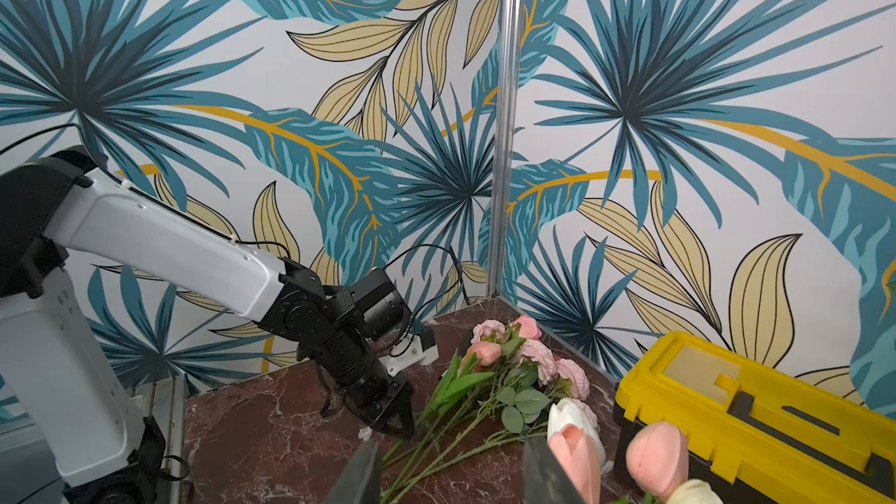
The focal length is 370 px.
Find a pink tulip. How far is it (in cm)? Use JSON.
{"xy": [656, 455], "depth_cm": 22.9}
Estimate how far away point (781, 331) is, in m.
0.525
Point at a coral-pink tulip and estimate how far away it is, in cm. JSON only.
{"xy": [527, 326], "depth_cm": 72.0}
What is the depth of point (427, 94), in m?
0.793
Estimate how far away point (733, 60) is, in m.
0.525
